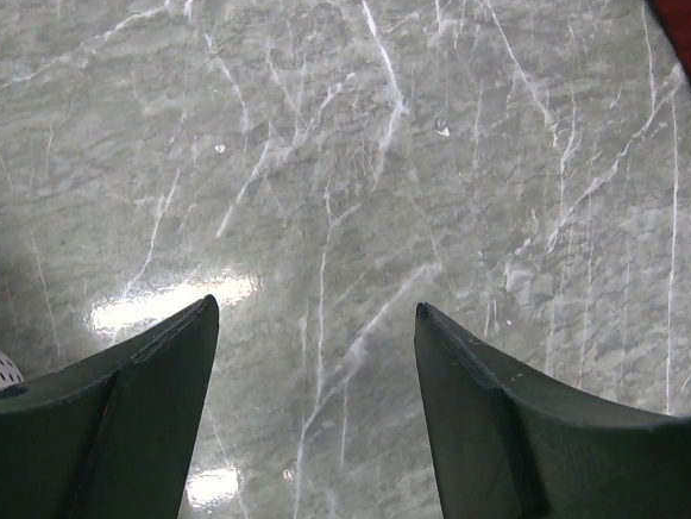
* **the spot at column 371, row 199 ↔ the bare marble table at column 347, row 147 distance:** 4.5 cm
